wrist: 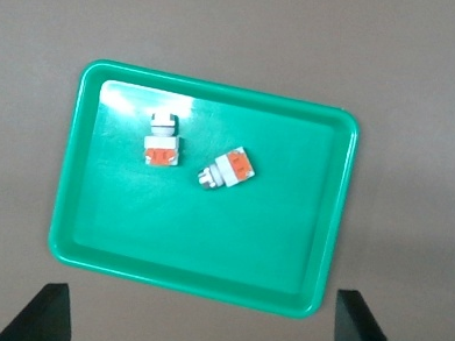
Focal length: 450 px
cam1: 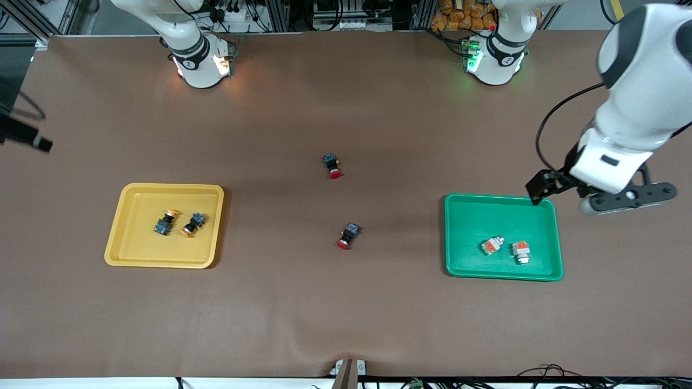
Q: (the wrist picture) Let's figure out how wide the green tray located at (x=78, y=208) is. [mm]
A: 335 millimetres
